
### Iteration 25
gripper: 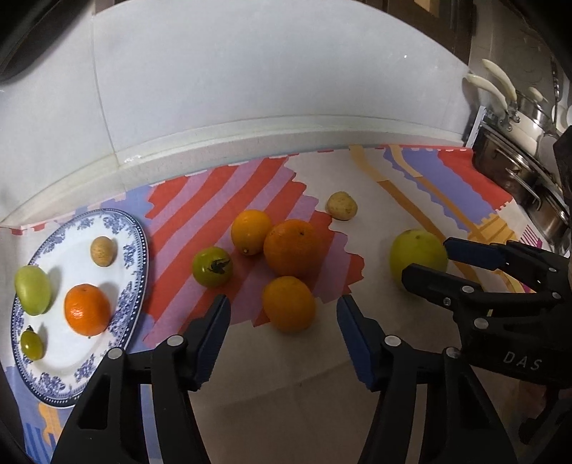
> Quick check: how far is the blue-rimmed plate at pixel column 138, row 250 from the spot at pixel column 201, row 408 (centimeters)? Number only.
13.6

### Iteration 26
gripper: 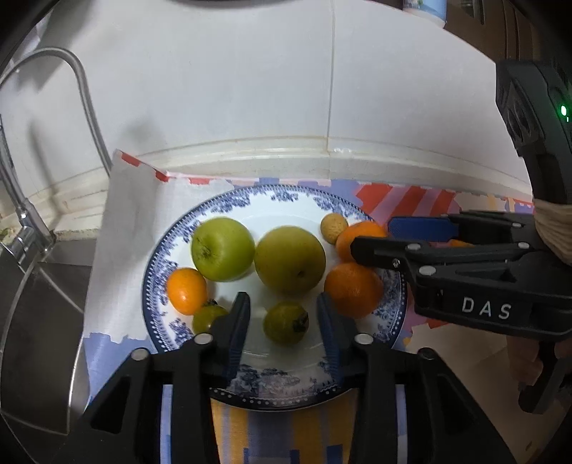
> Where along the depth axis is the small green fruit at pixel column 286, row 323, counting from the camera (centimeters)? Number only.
12.1
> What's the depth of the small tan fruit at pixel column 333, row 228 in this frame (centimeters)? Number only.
18.8
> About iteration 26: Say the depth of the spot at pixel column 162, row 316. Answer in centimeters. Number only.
14.0

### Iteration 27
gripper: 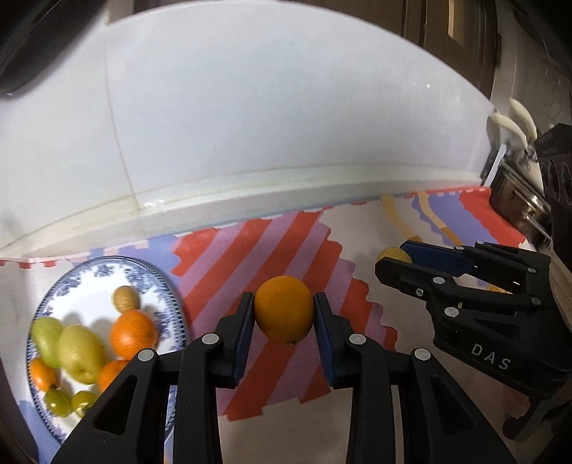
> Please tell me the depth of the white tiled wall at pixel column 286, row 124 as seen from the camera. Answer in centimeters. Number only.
20.2
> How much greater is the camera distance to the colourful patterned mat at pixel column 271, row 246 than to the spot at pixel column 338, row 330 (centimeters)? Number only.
15.5
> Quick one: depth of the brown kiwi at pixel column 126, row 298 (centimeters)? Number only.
15.2

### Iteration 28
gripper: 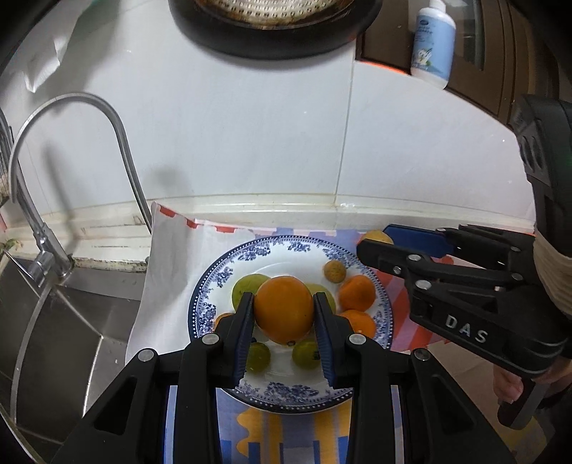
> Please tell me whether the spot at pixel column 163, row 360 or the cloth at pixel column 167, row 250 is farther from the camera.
cloth at pixel column 167, row 250
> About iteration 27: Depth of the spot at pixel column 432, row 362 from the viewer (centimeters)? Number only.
5.4
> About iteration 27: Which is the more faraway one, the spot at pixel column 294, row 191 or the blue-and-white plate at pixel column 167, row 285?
spot at pixel column 294, row 191
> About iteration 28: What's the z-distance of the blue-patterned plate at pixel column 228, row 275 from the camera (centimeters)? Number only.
25.8
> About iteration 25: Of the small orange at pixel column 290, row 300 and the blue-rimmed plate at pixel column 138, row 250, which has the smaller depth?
small orange
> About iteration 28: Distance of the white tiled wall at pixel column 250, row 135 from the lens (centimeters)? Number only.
24.2
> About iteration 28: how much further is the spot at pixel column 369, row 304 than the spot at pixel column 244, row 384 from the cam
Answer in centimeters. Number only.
5.2
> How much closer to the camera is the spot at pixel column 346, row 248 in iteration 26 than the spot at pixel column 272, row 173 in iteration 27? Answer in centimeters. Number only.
8.0
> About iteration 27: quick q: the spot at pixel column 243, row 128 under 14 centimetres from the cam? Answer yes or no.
no
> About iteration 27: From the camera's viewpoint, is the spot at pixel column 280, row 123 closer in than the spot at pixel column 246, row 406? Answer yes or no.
no
